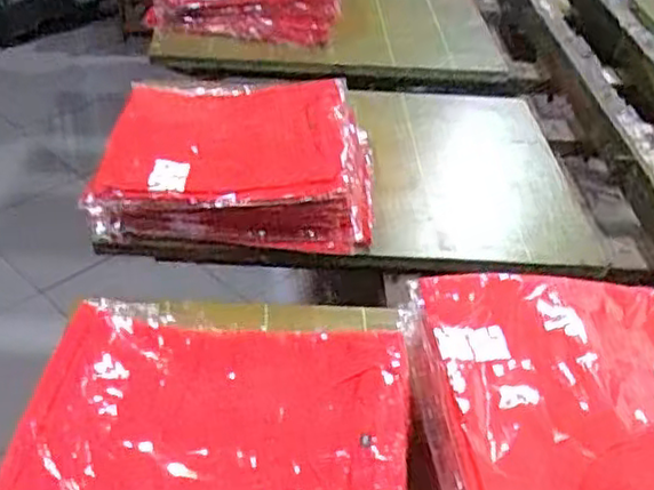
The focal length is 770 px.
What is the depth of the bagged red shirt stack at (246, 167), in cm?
94.9
